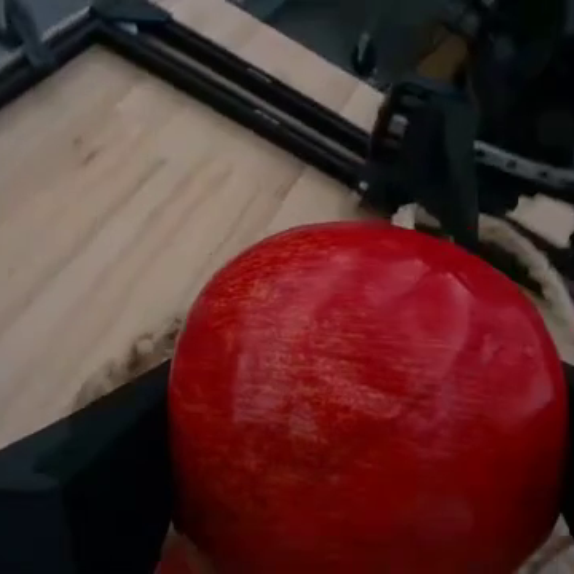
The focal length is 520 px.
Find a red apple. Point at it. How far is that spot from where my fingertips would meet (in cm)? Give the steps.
Where the fingertips would meet: pixel (366, 382), depth: about 11.0 cm
Red apple: pixel (369, 388), depth: about 7.5 cm
Ahead = object depth - fingertip depth = 7.5 - 11.0 = -3.5 cm
Right of the fingertips: about -0.3 cm
Down from the fingertips: about -0.5 cm
Distance = sqrt(ahead^2 + right^2 + down^2) = sqrt((-3.5)^2 + (-0.3)^2 + (-0.5)^2) = 3.5 cm
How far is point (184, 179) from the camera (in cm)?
46.7
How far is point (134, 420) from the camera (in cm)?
7.4
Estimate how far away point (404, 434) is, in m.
0.073
